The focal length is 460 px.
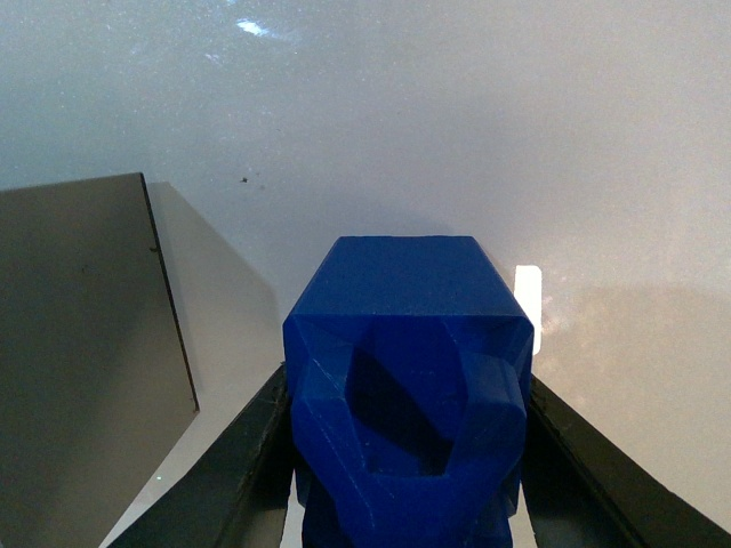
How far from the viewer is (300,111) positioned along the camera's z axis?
142 mm

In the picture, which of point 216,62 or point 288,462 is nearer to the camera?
point 288,462

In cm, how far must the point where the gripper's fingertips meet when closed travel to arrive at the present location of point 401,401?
1.8

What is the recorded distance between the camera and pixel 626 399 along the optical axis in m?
0.156

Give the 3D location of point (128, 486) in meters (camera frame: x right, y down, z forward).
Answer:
(-0.066, 0.058, 0.125)

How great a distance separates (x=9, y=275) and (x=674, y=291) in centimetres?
18.1

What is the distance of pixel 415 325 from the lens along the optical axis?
81mm

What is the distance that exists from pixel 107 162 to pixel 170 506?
13.0cm

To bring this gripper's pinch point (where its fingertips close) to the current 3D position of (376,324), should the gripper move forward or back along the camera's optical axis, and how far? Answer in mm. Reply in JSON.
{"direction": "back", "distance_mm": 19}

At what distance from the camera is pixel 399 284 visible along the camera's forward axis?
0.322ft

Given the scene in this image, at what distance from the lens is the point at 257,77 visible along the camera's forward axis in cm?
14.1

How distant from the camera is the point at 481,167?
5.53 inches

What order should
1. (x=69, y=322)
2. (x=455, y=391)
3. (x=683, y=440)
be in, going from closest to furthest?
1. (x=455, y=391)
2. (x=69, y=322)
3. (x=683, y=440)

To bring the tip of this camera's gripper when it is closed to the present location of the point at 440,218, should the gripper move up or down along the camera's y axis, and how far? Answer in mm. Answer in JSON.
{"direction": "up", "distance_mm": 42}

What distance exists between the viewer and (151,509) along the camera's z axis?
0.200ft

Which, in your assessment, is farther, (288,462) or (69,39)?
(69,39)

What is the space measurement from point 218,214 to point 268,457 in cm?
10.2

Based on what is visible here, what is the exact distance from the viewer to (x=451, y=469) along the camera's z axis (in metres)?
0.069

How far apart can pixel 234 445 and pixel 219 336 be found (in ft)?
0.325

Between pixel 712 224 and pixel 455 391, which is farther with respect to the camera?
pixel 712 224

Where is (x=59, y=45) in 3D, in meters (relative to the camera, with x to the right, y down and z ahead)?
(-0.098, -0.075, 0.144)

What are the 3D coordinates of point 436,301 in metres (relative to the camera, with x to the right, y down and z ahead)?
(0.014, 0.004, 0.087)

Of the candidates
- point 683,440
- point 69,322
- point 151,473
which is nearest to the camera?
point 69,322

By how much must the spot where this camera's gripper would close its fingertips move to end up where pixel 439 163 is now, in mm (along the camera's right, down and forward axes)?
(15, -59, 42)

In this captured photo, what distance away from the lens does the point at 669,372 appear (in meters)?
0.152

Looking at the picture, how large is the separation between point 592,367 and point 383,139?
4.08 inches

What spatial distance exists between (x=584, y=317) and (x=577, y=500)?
0.091 meters
